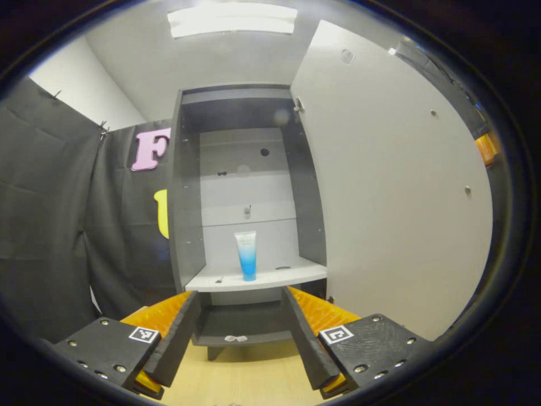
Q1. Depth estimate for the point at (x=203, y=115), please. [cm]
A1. Roughly 56.6 centimeters from the viewpoint.

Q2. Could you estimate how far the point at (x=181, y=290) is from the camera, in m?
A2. 0.330 meters, roughly.

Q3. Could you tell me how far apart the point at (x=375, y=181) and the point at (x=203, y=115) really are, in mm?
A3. Around 614 millimeters.

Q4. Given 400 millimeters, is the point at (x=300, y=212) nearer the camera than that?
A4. no

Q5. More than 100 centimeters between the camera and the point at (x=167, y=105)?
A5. yes

